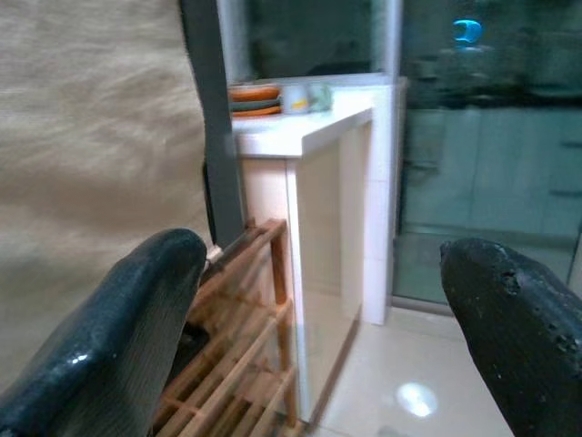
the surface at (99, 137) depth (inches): 13.2
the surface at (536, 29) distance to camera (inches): 36.8
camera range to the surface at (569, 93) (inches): 37.1
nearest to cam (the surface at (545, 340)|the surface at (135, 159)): surface at (545, 340)
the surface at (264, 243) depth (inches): 25.6
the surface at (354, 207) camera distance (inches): 39.3
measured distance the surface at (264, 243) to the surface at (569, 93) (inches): 35.6
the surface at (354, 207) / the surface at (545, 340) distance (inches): 37.2
